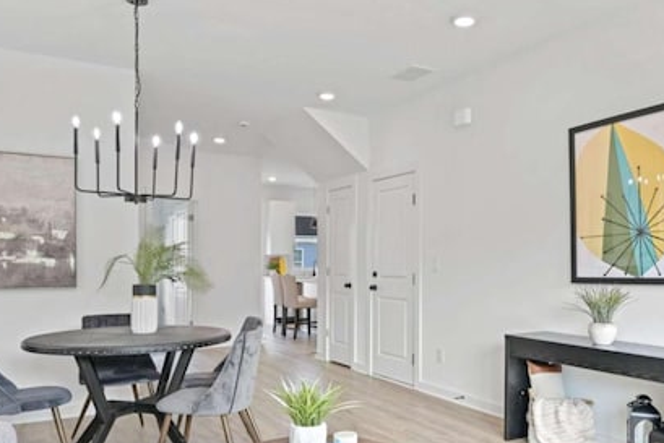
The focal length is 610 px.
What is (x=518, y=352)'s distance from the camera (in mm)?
3743

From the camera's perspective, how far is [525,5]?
11.6ft

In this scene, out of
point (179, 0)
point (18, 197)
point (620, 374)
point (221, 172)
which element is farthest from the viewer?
point (221, 172)

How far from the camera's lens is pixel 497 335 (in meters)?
4.44

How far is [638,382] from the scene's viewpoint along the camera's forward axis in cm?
335

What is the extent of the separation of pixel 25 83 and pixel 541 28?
363 centimetres

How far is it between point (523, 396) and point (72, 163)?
365cm

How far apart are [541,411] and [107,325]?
284 cm

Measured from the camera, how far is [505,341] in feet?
12.7

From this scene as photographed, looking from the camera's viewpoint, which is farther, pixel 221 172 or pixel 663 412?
pixel 221 172

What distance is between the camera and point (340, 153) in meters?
6.29

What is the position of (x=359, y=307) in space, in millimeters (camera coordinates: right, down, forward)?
(296, 903, 6338)

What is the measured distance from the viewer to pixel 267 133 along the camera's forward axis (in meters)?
6.94

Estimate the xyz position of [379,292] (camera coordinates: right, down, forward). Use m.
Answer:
(0.47, 0.71, 6.02)

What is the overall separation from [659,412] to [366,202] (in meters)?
3.66

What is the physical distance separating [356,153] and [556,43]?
8.33 feet

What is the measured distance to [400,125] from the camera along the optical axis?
5757mm

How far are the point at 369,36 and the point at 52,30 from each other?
202cm

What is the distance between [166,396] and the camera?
3.39 meters

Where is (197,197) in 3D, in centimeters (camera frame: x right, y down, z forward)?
(-179, -32, 848)

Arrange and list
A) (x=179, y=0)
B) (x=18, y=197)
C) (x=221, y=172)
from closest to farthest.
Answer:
(x=179, y=0) < (x=18, y=197) < (x=221, y=172)

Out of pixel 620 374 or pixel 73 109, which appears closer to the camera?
pixel 620 374

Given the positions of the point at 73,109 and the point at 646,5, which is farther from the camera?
the point at 73,109
